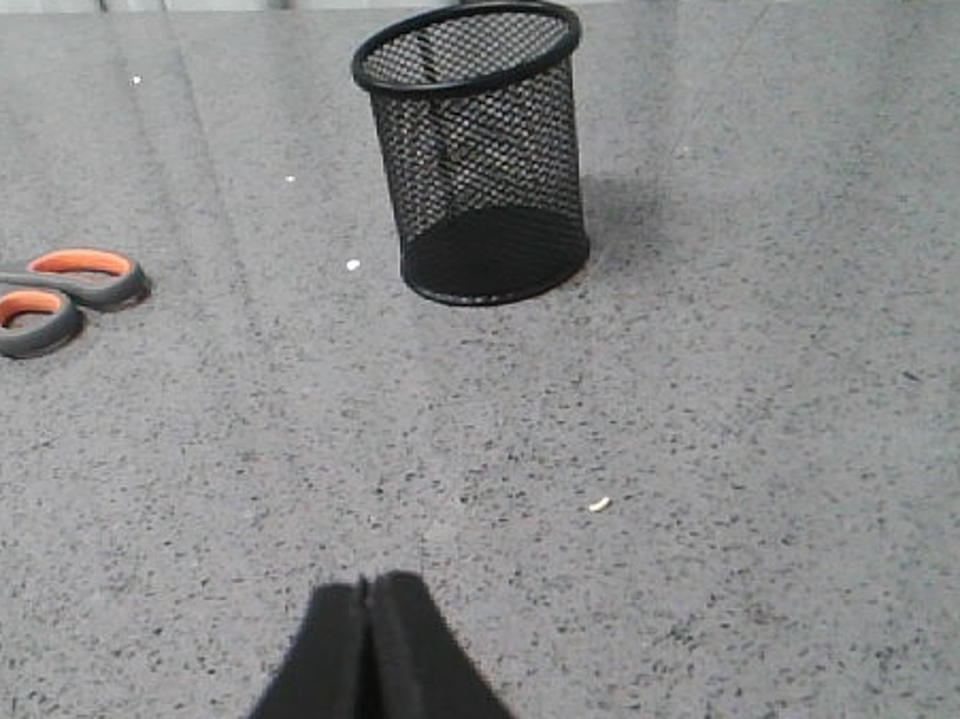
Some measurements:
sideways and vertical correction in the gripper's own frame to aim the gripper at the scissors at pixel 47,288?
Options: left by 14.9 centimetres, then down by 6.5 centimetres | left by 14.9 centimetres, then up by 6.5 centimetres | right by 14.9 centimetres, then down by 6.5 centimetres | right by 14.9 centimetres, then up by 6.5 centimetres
left by 14.9 centimetres, then down by 6.5 centimetres
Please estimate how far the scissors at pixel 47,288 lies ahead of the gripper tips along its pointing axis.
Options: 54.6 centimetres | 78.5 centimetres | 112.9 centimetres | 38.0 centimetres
38.0 centimetres
